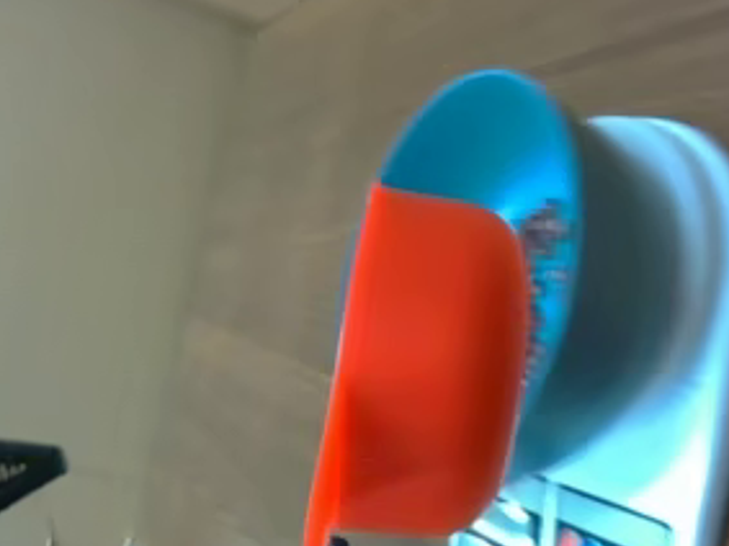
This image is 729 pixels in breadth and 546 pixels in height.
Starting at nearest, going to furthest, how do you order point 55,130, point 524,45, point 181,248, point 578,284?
point 578,284, point 524,45, point 55,130, point 181,248

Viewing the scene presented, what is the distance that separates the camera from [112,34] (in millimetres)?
1022

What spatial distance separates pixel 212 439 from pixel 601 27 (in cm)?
58.9

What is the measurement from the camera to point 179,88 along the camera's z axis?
3.483 ft

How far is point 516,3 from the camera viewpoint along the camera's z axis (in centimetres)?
52.9

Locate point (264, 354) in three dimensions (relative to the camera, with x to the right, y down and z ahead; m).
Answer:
(-0.096, 0.078, 0.789)

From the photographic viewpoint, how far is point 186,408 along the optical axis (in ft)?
3.227

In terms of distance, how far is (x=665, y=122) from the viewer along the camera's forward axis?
1.140 feet

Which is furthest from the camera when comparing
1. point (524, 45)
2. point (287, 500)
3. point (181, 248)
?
point (181, 248)

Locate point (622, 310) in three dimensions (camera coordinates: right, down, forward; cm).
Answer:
(8.3, 1.3, 27.4)

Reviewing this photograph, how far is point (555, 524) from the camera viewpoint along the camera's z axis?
1.170 ft

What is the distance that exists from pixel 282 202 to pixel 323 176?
0.098 metres

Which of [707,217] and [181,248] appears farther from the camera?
[181,248]

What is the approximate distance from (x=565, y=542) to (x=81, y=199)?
82.9cm

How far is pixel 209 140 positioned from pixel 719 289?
86.2cm

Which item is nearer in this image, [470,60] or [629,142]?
[629,142]

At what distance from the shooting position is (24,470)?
39.6 cm

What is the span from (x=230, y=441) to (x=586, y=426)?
0.576 m

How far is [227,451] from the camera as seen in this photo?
2.681 ft

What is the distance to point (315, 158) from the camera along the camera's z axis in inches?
30.92

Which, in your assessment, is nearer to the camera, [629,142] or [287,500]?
[629,142]

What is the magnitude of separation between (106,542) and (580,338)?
0.978m

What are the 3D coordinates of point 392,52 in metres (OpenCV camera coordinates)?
(0.022, -0.174, 0.682)
